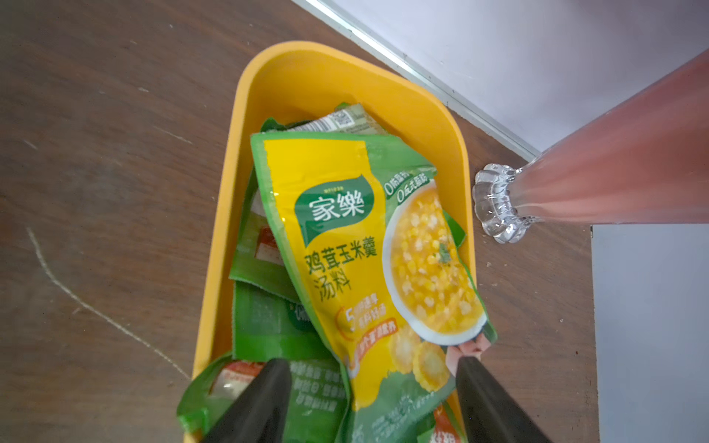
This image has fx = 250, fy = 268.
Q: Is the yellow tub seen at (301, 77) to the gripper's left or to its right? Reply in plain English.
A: Should be left.
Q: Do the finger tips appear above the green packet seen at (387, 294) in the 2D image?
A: No.
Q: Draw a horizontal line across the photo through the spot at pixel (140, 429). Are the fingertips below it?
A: No.
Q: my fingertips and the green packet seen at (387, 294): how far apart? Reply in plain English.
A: That's about 4.5 centimetres.
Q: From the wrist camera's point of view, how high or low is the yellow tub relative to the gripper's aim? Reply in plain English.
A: Estimate: 9.4 centimetres up.
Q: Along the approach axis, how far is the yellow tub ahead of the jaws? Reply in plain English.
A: Close to 12.9 centimetres.
